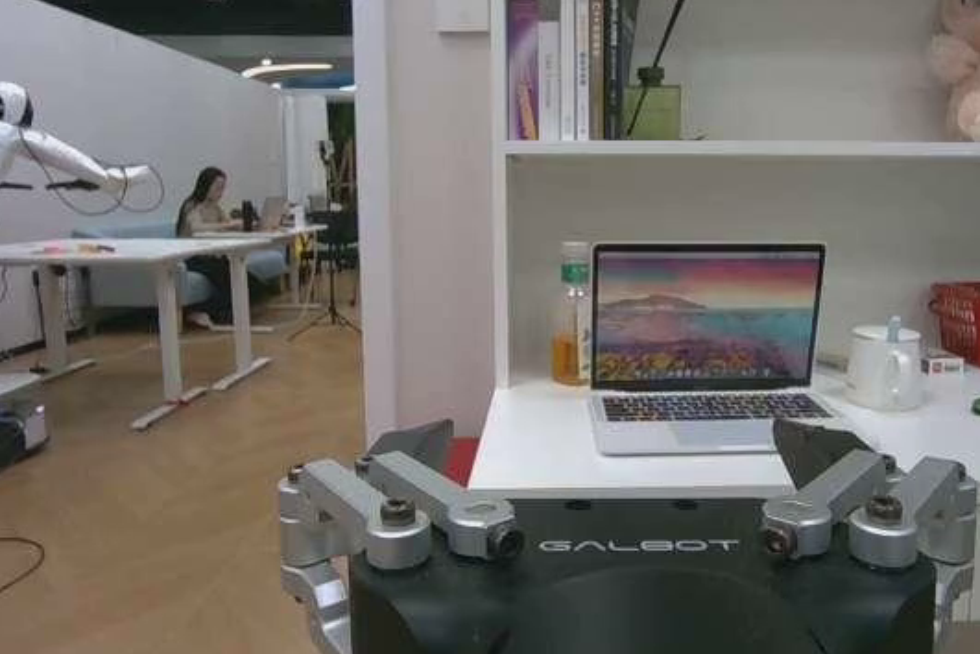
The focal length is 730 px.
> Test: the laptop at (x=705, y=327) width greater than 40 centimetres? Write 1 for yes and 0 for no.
0
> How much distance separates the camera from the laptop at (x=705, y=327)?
95.1 centimetres.
